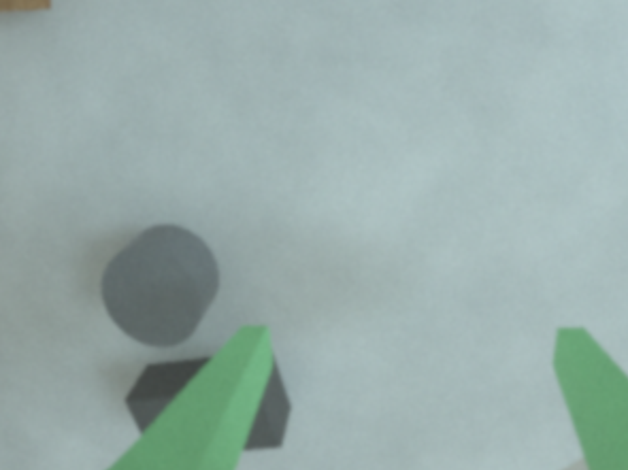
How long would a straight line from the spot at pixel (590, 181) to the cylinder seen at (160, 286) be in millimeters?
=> 151 mm
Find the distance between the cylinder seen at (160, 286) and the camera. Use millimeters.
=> 191 mm
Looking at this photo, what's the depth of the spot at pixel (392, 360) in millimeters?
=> 216 mm
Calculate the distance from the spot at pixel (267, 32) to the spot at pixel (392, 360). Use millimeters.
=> 127 mm
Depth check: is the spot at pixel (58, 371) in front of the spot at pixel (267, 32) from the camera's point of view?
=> No
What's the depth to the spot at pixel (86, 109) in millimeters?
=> 197 mm
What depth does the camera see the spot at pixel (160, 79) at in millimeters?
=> 190 mm
